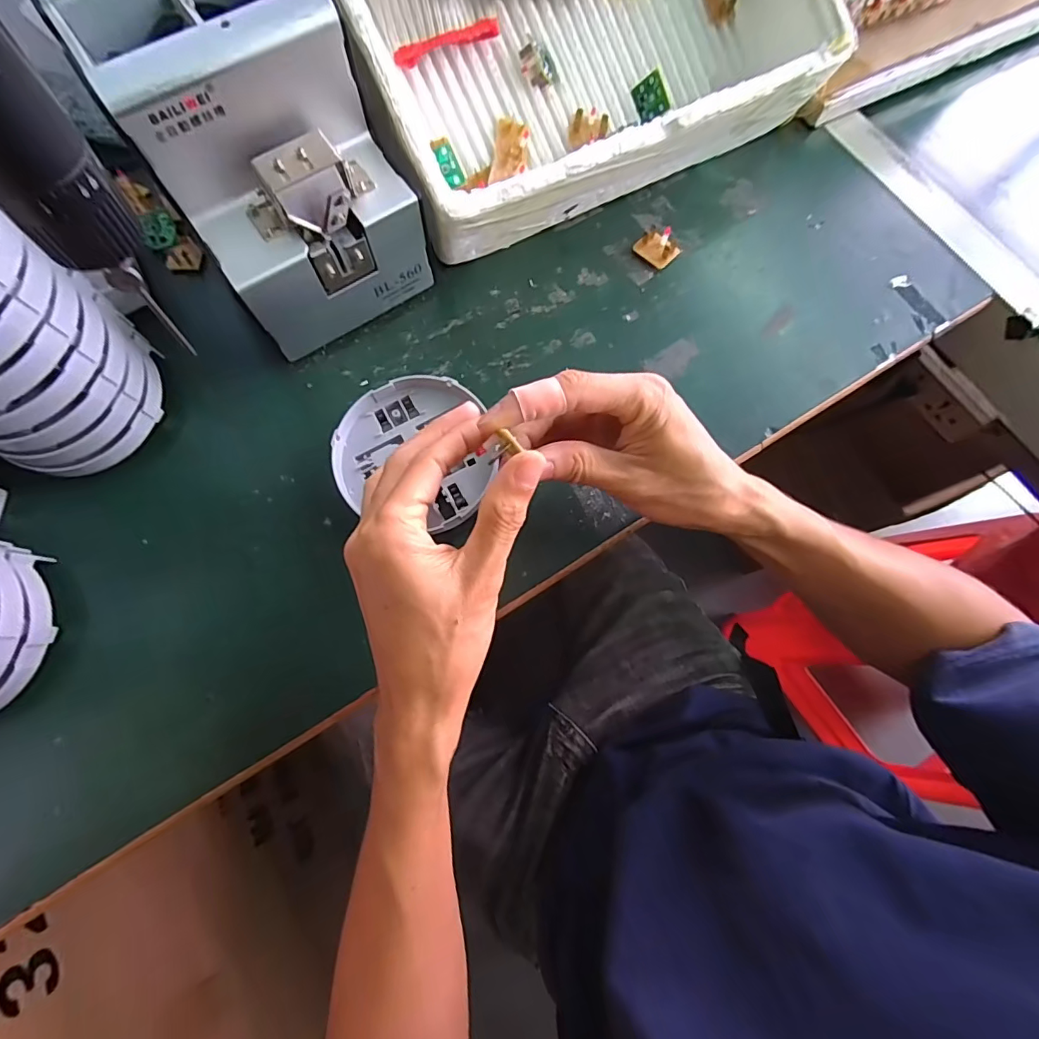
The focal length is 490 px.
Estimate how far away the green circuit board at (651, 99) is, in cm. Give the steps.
Endpoints: (647, 74), (662, 116)
Actual size ~ 3.4 cm
Size in the image = sqrt((662 - 647)**2 + (116 - 74)**2) = 45 px
Depth = focal length * actual size / size in the image = 490 * 3.4 / 45 = 37.0 cm
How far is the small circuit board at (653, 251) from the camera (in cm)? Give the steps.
Endpoints: (638, 258), (671, 228)
Actual size ~ 3.5 cm
Size in the image = sqrt((671 - 638)**2 + (258 - 228)**2) = 45 px
Depth = focal length * actual size / size in the image = 490 * 3.5 / 45 = 38.1 cm
